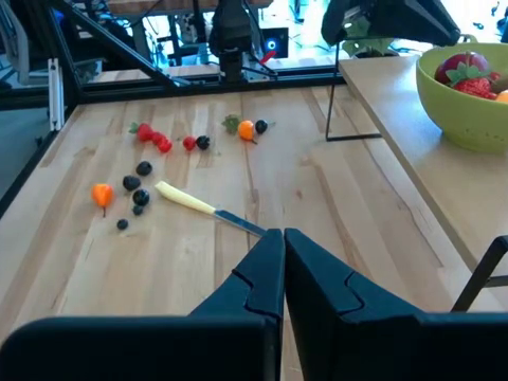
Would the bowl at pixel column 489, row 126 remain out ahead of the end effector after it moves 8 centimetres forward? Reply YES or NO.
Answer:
YES.
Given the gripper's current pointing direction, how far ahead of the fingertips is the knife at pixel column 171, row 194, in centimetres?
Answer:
Roughly 38.1 centimetres.
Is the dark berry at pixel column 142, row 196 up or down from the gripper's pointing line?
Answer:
Down.
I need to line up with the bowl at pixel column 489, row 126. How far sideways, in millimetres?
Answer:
184 millimetres right.
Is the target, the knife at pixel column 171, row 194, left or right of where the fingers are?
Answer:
Left.
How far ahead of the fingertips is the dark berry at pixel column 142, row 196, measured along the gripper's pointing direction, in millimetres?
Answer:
Roughly 371 millimetres.
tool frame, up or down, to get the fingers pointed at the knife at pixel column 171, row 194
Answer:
Down.
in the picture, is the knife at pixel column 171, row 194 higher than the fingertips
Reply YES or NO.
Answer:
YES.
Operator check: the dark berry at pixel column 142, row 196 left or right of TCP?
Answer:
Left.
